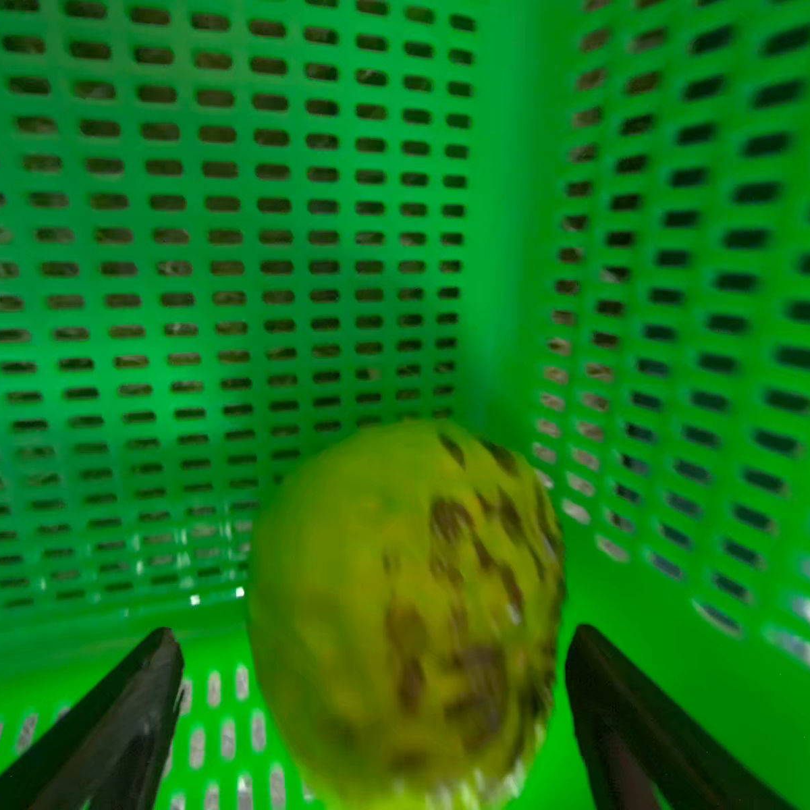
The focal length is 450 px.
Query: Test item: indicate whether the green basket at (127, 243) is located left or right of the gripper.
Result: left
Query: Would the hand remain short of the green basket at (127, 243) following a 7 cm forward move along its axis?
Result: No
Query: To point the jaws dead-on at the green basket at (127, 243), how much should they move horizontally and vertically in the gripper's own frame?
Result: Left: 5.6 cm, then up: 7.0 cm
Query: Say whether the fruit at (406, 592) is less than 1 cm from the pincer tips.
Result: No
